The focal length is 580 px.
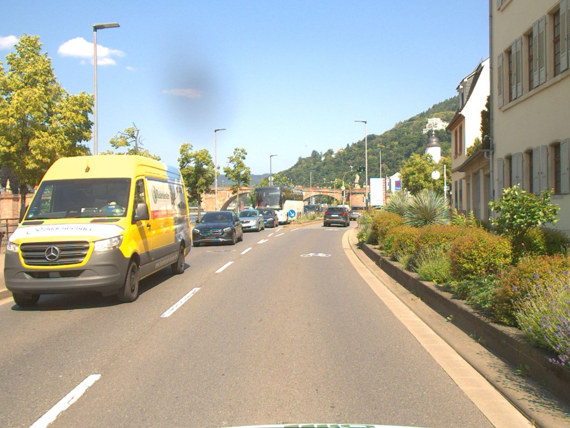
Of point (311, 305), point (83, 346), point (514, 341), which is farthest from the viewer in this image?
point (311, 305)

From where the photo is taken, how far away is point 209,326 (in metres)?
7.64

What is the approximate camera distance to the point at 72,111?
22388mm

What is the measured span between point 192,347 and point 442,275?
15.0 ft

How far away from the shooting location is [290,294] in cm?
1042

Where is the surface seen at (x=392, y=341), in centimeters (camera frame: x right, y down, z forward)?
(122, 138, 654)

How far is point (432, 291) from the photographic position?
874 centimetres

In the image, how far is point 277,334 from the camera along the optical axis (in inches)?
281

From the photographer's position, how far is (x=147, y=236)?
35.6 feet

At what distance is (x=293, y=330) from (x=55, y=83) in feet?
65.7

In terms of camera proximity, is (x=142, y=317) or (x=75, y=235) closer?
(x=142, y=317)

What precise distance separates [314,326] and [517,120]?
612 inches

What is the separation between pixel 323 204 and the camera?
2482 inches

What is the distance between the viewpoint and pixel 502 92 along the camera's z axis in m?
21.8

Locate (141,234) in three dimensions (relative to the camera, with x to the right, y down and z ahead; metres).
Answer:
(-2.60, 0.35, 10.51)

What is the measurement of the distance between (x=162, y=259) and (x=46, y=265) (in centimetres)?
310

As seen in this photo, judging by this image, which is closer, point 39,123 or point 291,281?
point 291,281

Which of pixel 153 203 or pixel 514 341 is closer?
pixel 514 341

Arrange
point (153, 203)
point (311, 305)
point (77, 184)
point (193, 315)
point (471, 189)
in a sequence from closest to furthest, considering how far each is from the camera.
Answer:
1. point (193, 315)
2. point (311, 305)
3. point (77, 184)
4. point (153, 203)
5. point (471, 189)

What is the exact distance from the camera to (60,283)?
9.31 metres

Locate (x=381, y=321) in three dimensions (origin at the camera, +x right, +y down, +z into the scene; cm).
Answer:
(129, 137, 768)

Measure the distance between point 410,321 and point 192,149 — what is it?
135 feet

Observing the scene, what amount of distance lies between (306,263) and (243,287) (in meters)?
5.03
